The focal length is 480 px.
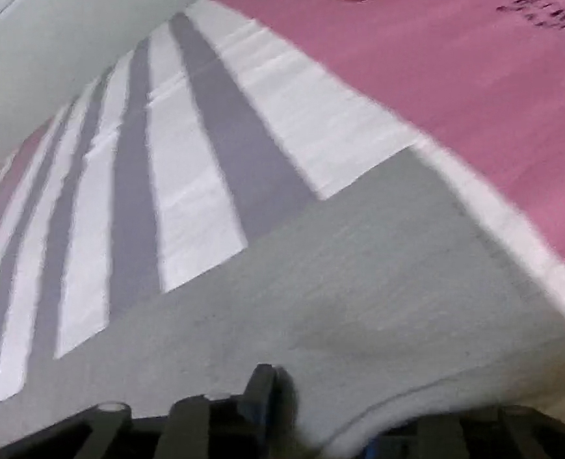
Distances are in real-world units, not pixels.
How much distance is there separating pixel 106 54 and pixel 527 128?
1932mm

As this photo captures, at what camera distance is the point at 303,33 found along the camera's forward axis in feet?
1.573

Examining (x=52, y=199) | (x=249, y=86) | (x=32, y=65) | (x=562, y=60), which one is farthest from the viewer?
(x=32, y=65)

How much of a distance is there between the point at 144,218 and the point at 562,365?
0.317 metres

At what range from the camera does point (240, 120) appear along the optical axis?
0.401 metres

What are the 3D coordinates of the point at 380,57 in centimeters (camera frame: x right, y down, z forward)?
(7.5, -13.6, 35.5)

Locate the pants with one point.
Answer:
(357, 275)

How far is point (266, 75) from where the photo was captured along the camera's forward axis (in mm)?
446

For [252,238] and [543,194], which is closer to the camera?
[543,194]

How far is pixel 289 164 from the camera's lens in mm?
310

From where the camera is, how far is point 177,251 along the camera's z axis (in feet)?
1.012

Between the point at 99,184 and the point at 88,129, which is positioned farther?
the point at 88,129

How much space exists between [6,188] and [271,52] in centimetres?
69.2

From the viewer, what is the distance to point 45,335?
34.3 cm

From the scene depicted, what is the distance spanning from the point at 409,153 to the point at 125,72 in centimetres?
82.1

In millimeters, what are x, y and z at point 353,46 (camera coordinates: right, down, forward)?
(60, -161, 396)

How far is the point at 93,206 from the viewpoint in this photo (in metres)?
0.456

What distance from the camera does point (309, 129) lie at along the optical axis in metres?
0.330
